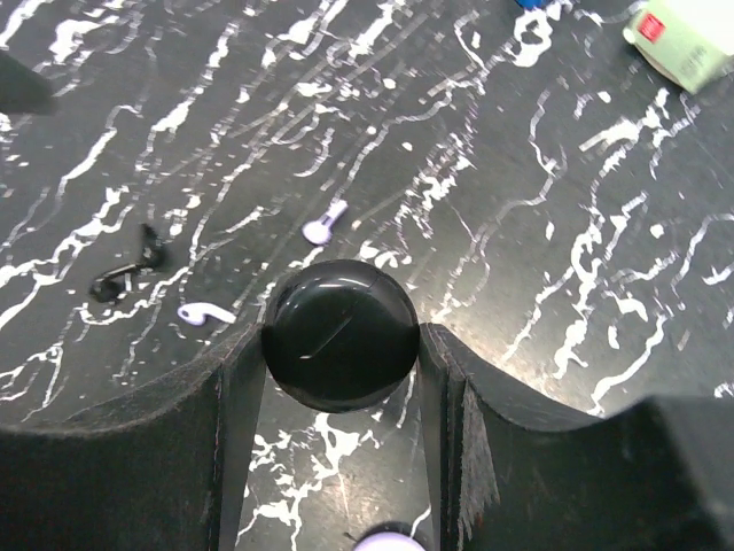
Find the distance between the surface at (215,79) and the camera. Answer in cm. 32.2 cm.
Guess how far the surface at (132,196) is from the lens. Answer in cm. Looks like 31.0 cm.
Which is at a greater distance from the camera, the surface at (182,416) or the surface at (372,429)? It's the surface at (372,429).
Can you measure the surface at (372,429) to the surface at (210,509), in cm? Close to 17.2 cm.
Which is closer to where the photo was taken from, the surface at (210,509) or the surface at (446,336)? The surface at (210,509) is closest.
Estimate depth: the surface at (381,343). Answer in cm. About 13.5 cm from the camera.
